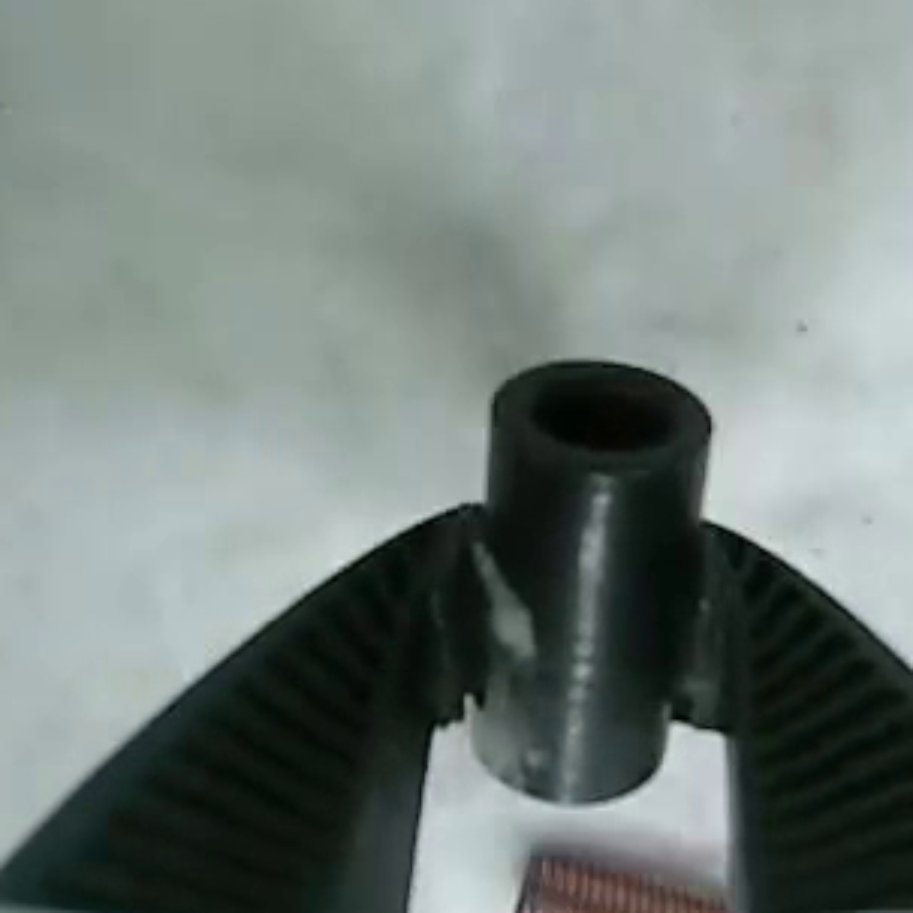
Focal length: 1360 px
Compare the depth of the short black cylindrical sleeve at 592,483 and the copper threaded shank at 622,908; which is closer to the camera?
The short black cylindrical sleeve
